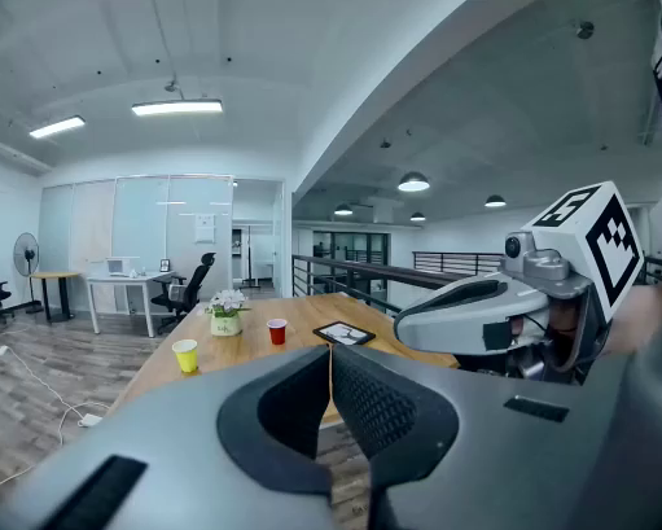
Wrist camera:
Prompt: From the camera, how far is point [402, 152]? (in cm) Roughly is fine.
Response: 372 cm

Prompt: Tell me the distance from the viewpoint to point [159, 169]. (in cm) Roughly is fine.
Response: 254 cm

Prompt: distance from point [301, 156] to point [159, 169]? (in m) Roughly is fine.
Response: 2.59 m

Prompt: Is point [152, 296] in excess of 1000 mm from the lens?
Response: Yes

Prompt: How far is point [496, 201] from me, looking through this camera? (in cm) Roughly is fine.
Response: 407 cm

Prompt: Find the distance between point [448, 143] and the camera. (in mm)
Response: 3227 mm

